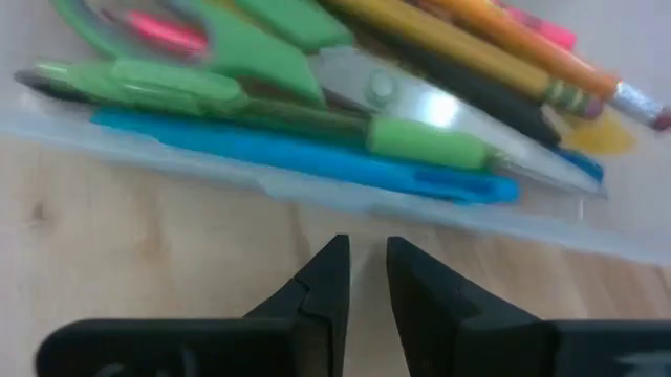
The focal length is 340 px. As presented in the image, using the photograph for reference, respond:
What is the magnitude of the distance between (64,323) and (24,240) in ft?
0.092

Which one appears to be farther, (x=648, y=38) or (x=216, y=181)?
(x=648, y=38)

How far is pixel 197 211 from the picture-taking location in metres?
0.110

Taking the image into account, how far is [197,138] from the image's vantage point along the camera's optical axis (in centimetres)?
9.6

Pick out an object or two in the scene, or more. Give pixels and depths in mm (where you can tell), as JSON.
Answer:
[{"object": "school supplies", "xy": [346, 115], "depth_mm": 97}, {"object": "blue pen", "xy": [314, 157], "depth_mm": 95}, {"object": "yellow pencil", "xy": [493, 47]}, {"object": "green pen", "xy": [241, 105]}]

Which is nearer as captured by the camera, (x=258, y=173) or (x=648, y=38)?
(x=258, y=173)

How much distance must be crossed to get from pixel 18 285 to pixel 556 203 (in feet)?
0.581

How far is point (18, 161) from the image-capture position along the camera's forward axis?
107 mm

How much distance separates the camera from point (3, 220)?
0.102 m

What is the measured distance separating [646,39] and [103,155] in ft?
0.728

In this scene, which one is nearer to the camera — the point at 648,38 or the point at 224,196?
the point at 224,196

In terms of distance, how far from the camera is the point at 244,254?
0.354 feet

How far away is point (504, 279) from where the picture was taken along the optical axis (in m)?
0.114

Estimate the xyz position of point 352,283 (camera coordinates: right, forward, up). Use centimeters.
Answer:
(0.5, 10.8, -2.9)

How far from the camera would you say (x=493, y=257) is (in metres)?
0.116

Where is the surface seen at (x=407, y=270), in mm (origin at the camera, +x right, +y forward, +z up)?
(17, 82, -19)

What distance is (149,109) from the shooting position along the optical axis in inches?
3.82
